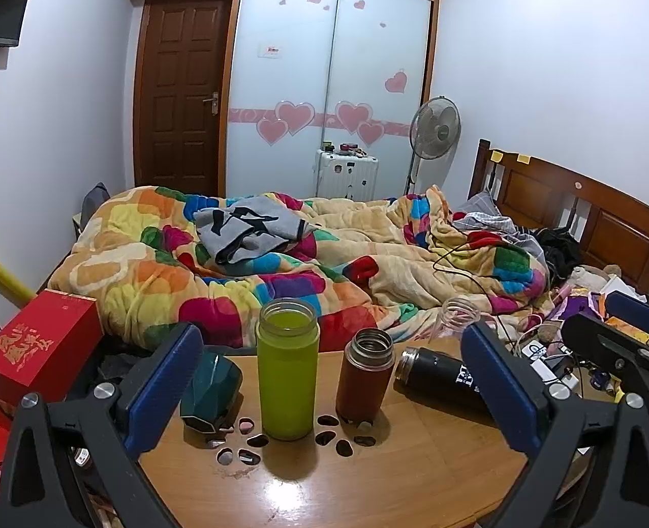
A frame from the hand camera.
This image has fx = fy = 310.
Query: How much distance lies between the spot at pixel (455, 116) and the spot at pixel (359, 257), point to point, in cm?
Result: 146.1
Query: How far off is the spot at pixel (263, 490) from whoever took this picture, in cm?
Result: 27.9
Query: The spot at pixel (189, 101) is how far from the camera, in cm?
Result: 233.4
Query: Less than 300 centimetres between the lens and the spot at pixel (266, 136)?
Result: yes
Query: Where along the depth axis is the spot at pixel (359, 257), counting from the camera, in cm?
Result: 94.1
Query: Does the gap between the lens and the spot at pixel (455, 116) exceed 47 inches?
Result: yes
